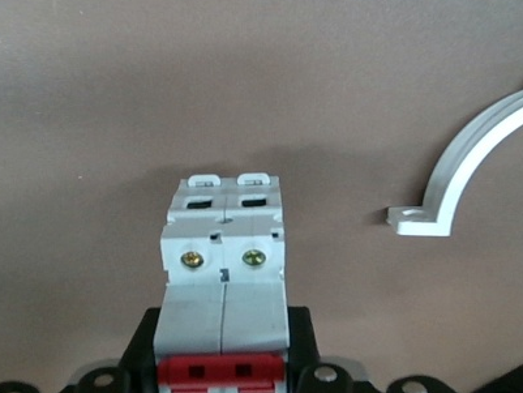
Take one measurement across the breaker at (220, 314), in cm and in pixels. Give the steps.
True size ≈ 3.5 cm
Edge pixels: (161, 314), (286, 314)
Apparent size = 286 - 161 = 125 px
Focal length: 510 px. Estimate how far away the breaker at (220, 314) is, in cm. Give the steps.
Depth = focal length · true size / apparent size = 510 · 3.5 / 125 = 14.3 cm
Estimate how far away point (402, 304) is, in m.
0.234
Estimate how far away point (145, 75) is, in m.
0.210
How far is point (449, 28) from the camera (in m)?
0.204
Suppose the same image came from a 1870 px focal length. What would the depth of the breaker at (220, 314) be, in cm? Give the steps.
Depth = focal length · true size / apparent size = 1870 · 3.5 / 125 = 52.4 cm
